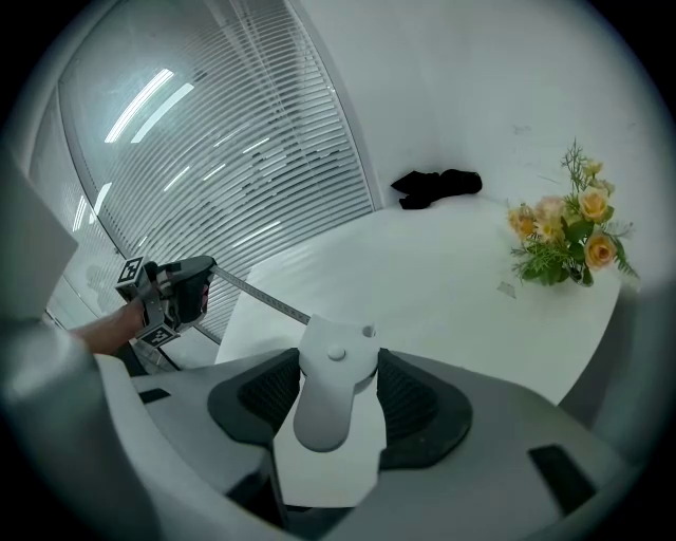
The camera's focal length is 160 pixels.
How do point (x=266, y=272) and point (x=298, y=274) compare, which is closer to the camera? point (x=298, y=274)
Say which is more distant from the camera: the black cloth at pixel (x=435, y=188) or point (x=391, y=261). the black cloth at pixel (x=435, y=188)
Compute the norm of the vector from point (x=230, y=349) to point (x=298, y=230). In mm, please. around 419 mm
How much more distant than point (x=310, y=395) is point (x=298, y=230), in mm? around 478 mm
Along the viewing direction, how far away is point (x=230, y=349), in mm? around 280 mm
